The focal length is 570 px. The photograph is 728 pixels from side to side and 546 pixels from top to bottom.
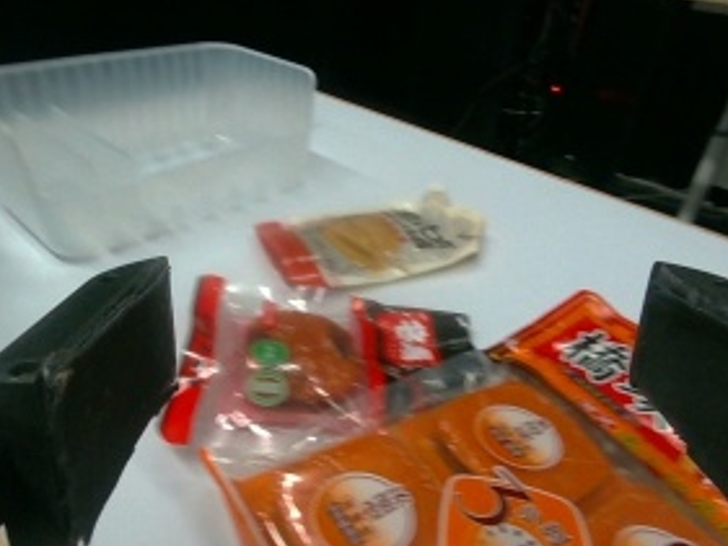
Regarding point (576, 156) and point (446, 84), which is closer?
point (446, 84)

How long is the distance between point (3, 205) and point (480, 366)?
1.175ft

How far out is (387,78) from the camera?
1.74 m

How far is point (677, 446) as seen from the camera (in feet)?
0.86

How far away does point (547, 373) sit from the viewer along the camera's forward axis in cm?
28.8

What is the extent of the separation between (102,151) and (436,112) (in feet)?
4.79

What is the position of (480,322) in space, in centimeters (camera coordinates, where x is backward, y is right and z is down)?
(-34.5, 7.0, 3.0)

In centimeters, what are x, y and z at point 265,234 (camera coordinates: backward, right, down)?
(-38.4, -6.8, -2.7)

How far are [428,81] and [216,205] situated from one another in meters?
1.40

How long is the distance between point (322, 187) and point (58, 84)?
0.724ft

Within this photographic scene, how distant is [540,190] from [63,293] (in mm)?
399

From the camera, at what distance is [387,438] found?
0.760 feet

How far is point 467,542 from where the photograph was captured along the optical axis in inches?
7.47

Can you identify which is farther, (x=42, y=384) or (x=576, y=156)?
(x=576, y=156)

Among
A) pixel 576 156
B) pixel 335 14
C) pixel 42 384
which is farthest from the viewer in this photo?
pixel 576 156

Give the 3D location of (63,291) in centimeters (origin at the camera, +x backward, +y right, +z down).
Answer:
(-33.3, -18.1, 1.1)

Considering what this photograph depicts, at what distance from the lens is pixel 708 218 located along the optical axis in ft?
6.24

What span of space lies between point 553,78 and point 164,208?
196.8 cm

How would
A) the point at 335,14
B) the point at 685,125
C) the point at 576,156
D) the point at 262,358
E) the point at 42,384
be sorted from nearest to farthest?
the point at 42,384 < the point at 262,358 < the point at 335,14 < the point at 685,125 < the point at 576,156

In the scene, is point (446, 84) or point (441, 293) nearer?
point (441, 293)

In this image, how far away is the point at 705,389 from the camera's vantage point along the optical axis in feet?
0.26

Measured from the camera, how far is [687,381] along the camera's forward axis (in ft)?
0.27

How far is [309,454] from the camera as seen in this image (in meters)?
0.22
